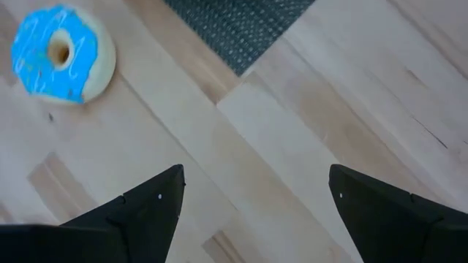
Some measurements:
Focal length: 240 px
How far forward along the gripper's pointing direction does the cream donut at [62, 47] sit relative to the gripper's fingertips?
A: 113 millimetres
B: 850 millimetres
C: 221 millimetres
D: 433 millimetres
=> A
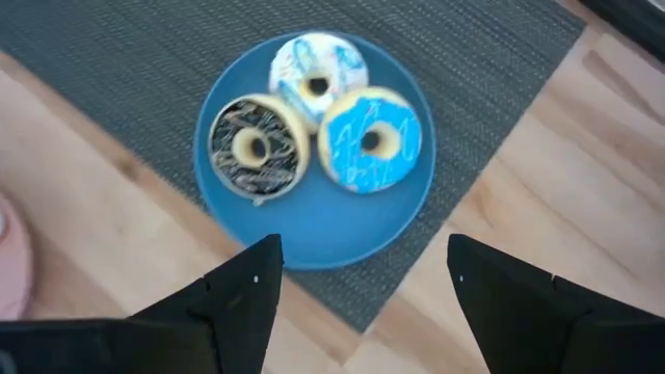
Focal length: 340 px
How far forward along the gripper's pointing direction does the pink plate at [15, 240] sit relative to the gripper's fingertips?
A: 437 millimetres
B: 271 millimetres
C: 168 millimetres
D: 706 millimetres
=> C
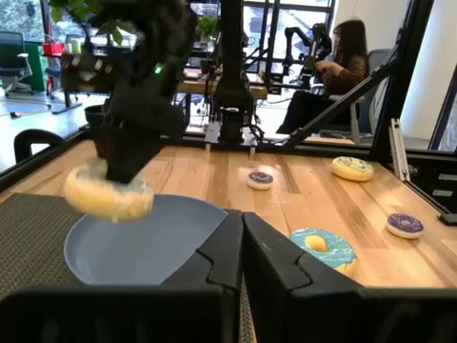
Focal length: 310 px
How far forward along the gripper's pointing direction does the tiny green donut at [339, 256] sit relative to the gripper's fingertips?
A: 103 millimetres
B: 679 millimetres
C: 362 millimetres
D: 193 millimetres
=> D
